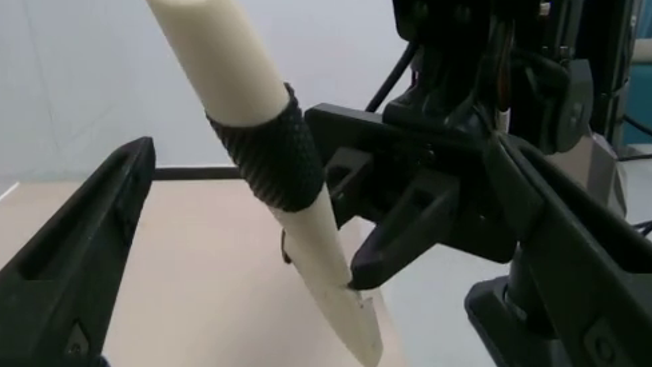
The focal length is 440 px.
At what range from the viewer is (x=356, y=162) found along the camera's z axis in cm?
21.5

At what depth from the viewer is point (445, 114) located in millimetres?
215

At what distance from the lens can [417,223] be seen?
0.179 metres

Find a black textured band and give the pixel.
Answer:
[266, 150]

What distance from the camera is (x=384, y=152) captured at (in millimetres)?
219

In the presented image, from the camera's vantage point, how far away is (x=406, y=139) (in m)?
0.211

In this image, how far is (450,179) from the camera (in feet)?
0.646

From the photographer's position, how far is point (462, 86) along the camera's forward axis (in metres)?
0.221
